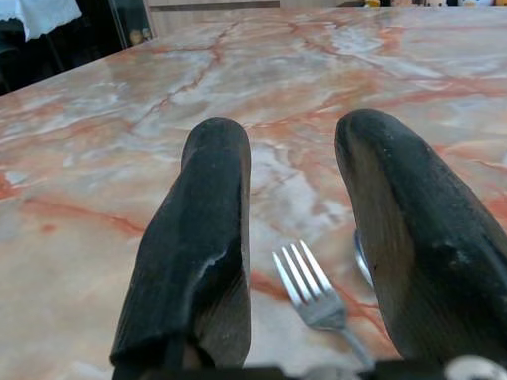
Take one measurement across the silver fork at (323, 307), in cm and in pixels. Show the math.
Real size ≈ 2.3 cm
Endpoints: (303, 320), (339, 297)
Size in the image = √((339 − 303)² + (320 − 297)²) = 43 px
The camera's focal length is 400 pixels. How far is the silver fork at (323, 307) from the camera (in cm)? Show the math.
Depth = focal length × real size ÷ size in the image = 400 × 2.3 ÷ 43 = 21.4 cm
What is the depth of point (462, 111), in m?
0.380
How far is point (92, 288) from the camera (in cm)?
24.5
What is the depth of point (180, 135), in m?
0.417
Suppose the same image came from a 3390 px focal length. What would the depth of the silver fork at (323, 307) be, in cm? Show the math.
Depth = focal length × real size ÷ size in the image = 3390 × 2.3 ÷ 43 = 181.3 cm
